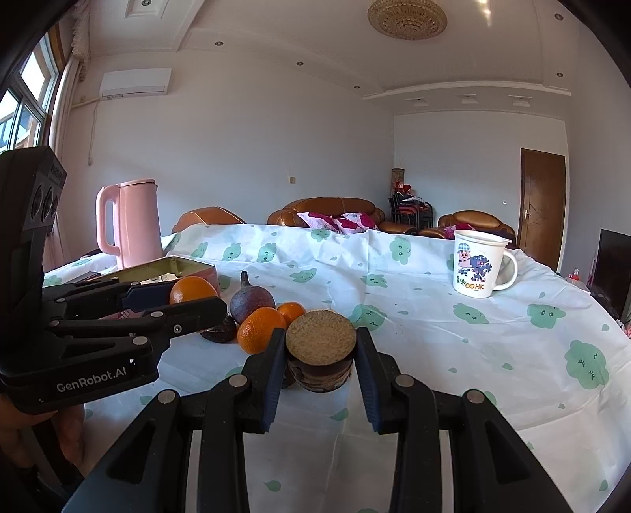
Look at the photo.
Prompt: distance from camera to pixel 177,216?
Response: 2.180 meters

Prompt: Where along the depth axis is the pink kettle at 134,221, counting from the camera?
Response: 0.446 meters

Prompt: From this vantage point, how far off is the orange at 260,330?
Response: 0.193 meters

